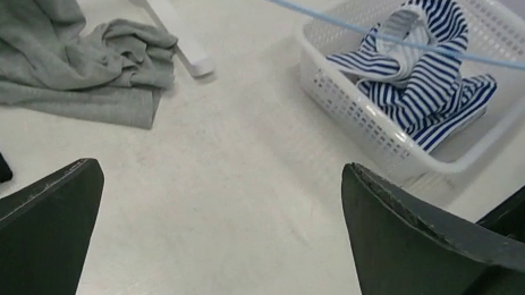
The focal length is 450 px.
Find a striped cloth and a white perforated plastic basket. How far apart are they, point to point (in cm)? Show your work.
Striped cloth: pixel (420, 89), depth ≈ 53.0 cm
White perforated plastic basket: pixel (500, 34), depth ≈ 68.0 cm
Difference in the image plane ≈ 21.1 cm
Depth difference = 68.0 - 53.0 = 15.0 cm
Distance = √(difference in the image plane² + depth difference²) = √(21.1² + 15.0²) = 25.9 cm
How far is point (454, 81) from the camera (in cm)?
54.9
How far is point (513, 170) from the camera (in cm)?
63.3
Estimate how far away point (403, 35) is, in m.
0.63
